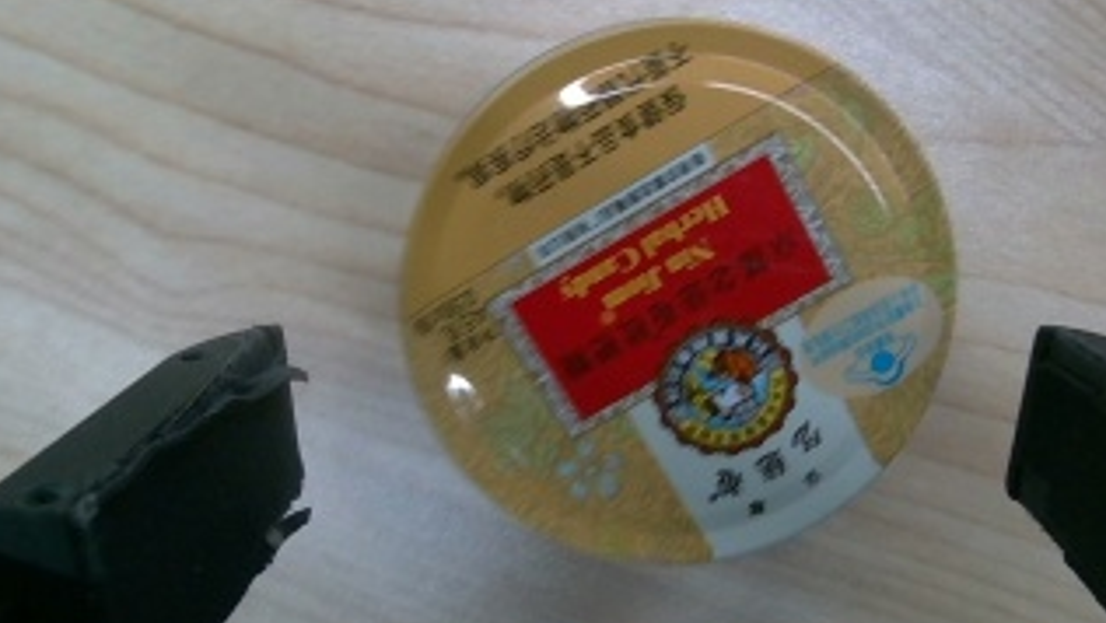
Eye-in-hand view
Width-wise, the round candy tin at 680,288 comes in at 69 millimetres.
